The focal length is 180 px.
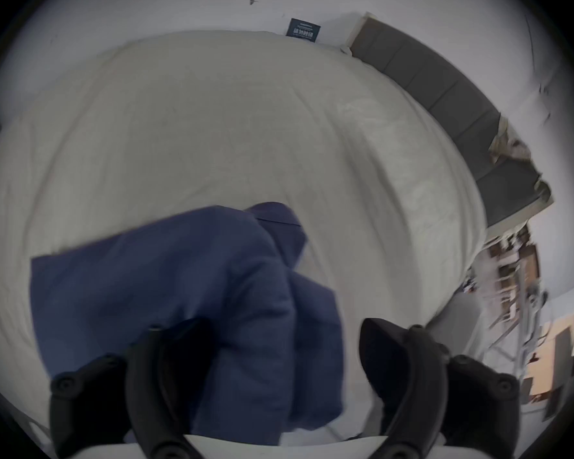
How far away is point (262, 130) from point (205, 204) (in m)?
0.105

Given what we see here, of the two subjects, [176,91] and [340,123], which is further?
[340,123]

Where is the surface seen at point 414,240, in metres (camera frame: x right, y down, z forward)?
(0.177, 0.013, 0.217)

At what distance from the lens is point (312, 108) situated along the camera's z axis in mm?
226

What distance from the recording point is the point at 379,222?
7.91 inches

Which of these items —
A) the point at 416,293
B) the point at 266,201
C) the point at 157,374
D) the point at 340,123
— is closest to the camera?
the point at 157,374

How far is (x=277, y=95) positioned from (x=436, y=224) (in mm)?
324

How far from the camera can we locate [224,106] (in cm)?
17.7

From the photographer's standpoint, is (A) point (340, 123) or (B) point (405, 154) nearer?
(A) point (340, 123)

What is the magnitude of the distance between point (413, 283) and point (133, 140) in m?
0.366

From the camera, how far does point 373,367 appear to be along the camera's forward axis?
0.236 feet

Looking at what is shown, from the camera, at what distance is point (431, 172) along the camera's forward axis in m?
0.304

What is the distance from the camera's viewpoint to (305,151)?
0.194m

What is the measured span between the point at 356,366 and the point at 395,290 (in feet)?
0.320

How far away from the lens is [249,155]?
0.552 ft

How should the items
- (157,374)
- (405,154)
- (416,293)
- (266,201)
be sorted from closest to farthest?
1. (157,374)
2. (266,201)
3. (416,293)
4. (405,154)

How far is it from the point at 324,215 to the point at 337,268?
2.07 inches

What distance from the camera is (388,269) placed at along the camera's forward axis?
0.619 feet

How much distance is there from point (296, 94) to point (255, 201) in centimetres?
19.5

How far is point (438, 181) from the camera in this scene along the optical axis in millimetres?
306

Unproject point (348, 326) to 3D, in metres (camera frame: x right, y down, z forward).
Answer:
(0.061, 0.095, 0.158)

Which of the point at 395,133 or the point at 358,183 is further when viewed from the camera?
the point at 395,133

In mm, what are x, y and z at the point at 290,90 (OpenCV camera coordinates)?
(6, -209, 226)
